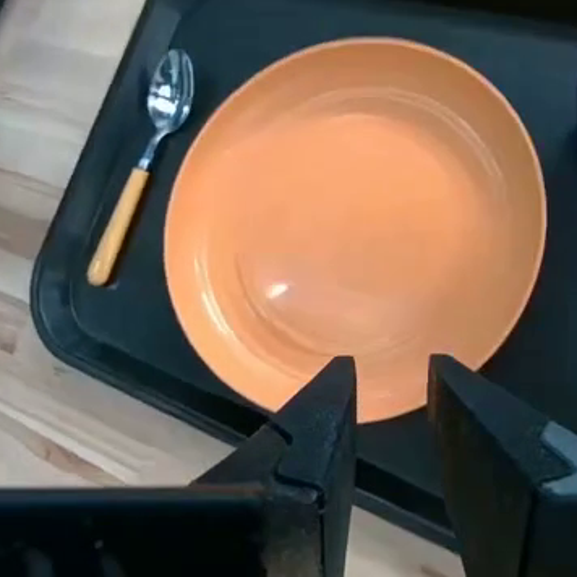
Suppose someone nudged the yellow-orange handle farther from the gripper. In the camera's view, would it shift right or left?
left
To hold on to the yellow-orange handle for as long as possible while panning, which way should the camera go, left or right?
left
